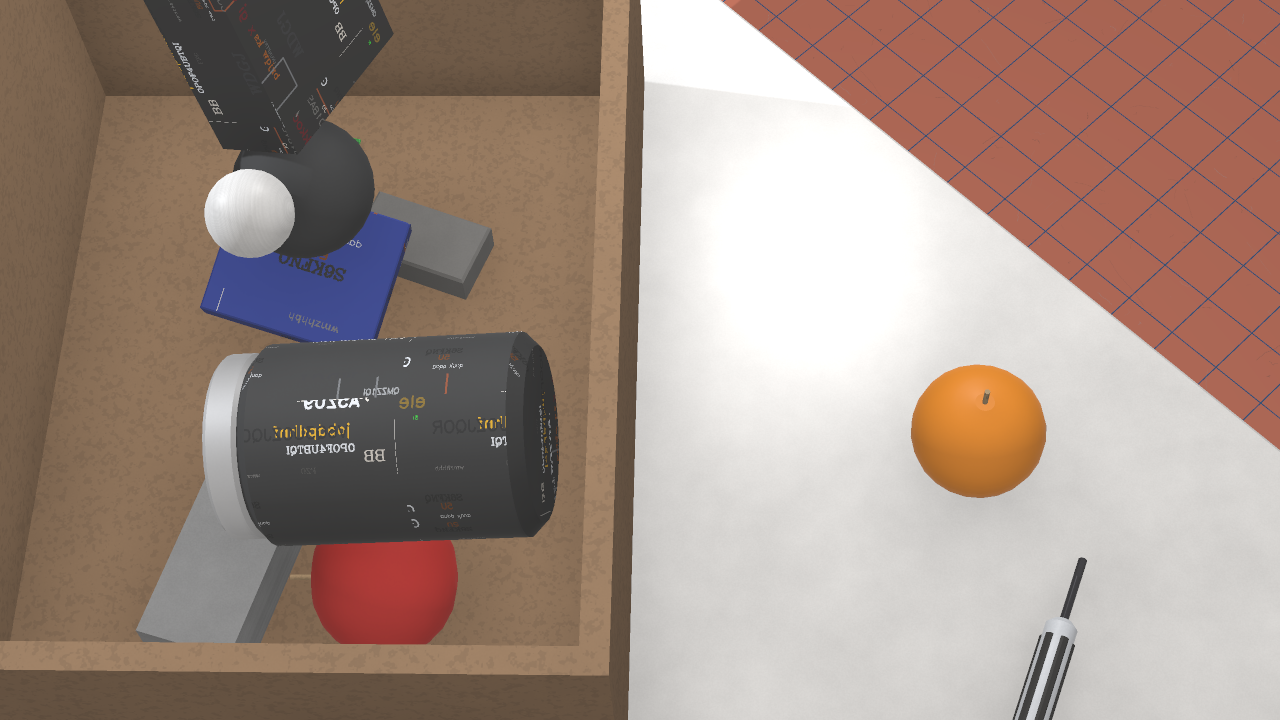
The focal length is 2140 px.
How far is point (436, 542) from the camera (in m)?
0.950
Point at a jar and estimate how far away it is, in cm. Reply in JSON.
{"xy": [383, 440], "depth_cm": 87.3}
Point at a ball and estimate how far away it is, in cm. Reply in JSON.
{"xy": [249, 213], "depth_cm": 94.1}
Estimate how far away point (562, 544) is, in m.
1.011
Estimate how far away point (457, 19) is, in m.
1.082
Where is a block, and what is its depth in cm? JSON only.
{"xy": [438, 246], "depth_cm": 107.2}
